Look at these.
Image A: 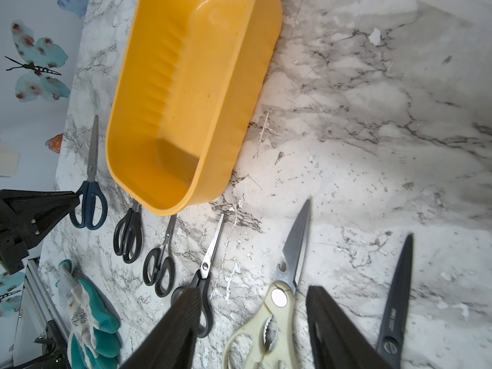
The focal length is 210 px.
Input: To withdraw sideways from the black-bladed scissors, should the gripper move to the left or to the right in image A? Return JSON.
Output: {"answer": "right"}
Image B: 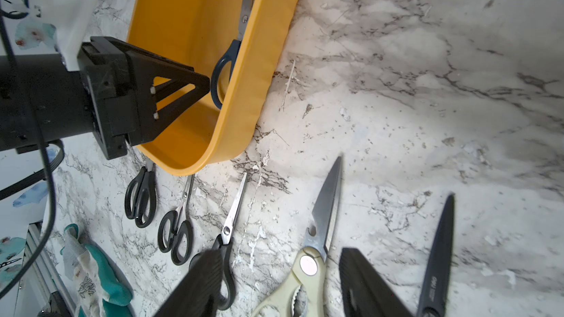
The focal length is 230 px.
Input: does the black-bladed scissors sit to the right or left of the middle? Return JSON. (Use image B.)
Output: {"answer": "left"}
